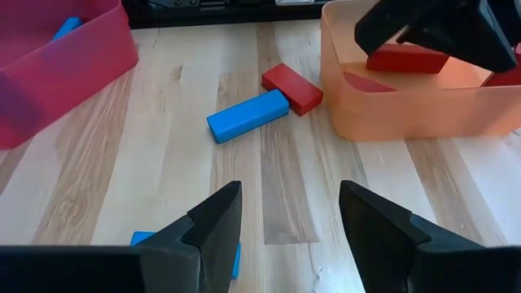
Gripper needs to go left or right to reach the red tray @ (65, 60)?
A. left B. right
A
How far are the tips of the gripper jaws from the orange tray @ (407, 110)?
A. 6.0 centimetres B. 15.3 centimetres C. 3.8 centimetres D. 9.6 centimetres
B
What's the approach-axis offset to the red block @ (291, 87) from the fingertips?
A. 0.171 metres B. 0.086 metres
A
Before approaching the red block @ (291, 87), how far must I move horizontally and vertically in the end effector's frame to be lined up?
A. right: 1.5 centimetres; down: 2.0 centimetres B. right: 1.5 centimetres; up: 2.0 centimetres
B
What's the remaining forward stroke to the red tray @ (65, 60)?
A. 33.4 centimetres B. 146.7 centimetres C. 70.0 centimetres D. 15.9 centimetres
D
